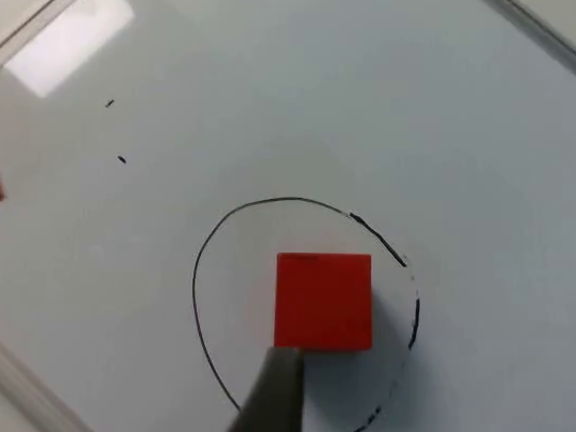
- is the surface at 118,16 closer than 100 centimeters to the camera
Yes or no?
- Yes.
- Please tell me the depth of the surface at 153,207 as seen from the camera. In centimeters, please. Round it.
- 39 centimeters.
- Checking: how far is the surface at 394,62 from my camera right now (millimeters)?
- 425 millimeters.
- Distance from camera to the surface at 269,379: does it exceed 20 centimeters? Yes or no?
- No.
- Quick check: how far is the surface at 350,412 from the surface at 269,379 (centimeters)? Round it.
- 28 centimeters.
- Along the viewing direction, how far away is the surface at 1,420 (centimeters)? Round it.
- 37 centimeters.
